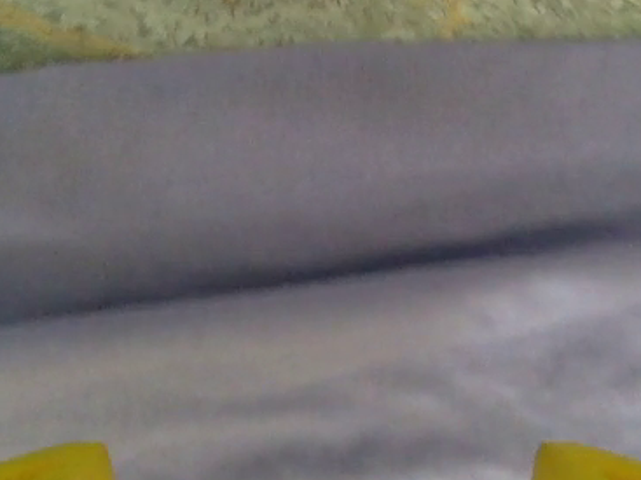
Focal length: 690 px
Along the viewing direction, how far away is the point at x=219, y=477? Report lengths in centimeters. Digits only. 15.2
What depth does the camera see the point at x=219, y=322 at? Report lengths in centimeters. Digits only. 13.9
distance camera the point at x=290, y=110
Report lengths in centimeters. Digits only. 12.7
